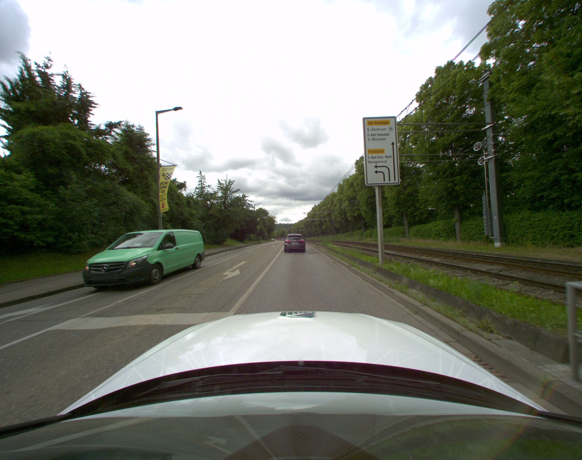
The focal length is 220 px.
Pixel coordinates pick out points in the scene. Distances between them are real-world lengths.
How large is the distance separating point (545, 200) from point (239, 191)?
30.2m

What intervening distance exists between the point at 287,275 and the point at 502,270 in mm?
7524

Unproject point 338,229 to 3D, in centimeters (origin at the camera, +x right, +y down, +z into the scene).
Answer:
(1279, 19, 6474)

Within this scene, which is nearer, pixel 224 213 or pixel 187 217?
pixel 187 217

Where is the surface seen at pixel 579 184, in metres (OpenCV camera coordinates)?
(13.35, -2.06, 10.21)

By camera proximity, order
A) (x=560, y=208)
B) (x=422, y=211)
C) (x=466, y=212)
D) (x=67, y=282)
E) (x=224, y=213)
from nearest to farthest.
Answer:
(x=67, y=282) → (x=560, y=208) → (x=466, y=212) → (x=422, y=211) → (x=224, y=213)

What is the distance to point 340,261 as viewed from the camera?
10763 mm

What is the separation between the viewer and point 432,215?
2337 centimetres

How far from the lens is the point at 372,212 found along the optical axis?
33.9 meters

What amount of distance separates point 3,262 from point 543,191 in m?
25.2

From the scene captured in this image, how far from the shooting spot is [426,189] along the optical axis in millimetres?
19519

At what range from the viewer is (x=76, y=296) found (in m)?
6.15

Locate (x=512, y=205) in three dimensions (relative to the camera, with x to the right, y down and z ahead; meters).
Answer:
(15.05, -1.57, 15.09)

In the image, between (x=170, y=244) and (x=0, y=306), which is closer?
(x=0, y=306)

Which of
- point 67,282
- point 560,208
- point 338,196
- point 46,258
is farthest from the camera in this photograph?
point 338,196

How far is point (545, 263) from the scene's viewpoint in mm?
8597

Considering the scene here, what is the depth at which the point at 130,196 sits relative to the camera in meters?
16.2

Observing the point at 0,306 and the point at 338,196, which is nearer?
the point at 0,306

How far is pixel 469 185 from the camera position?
648 inches

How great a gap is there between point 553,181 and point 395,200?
1460cm

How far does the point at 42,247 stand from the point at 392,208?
29582mm

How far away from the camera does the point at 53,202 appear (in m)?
11.7

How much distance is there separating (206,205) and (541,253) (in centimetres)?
3414
